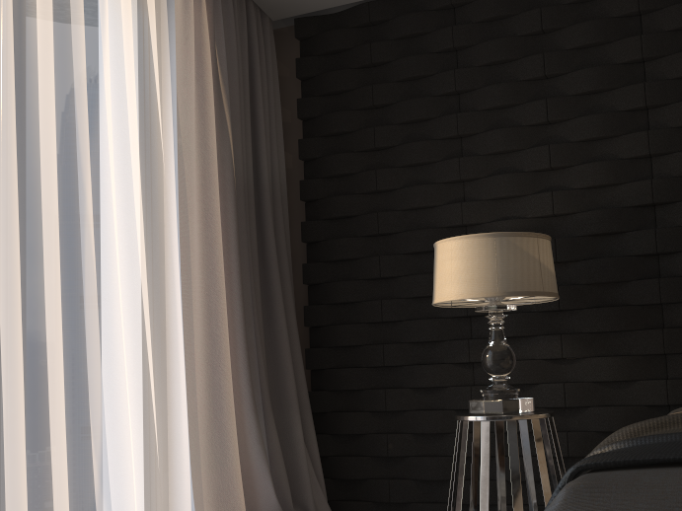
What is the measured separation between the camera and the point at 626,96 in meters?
3.52

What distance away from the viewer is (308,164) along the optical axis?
4182mm

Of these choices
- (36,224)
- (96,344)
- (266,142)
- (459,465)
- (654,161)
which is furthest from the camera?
(266,142)

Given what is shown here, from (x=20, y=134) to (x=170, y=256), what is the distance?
0.84 meters

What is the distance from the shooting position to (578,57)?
3.64m

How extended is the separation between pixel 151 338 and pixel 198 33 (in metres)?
1.25

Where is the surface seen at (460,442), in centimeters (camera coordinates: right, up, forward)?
(44, -70, 320)

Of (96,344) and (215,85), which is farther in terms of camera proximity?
(215,85)

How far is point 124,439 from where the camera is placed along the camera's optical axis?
9.09 ft

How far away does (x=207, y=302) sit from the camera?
3.35 m

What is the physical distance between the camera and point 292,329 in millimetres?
3977

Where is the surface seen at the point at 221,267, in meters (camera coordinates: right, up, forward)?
(-0.46, -0.05, 3.39)

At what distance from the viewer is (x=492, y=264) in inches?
117

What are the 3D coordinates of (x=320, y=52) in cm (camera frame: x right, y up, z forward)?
(-10, 96, 418)

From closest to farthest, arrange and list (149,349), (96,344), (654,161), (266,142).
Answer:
1. (96,344)
2. (149,349)
3. (654,161)
4. (266,142)

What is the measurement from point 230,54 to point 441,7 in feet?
3.20

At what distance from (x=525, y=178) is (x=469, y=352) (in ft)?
2.57

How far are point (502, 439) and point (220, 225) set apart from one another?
1.37 metres

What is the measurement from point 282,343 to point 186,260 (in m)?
0.71

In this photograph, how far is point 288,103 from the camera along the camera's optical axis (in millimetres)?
4323

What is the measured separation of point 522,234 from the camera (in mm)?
3001

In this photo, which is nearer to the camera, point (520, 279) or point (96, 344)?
point (96, 344)

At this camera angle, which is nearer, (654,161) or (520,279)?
(520,279)
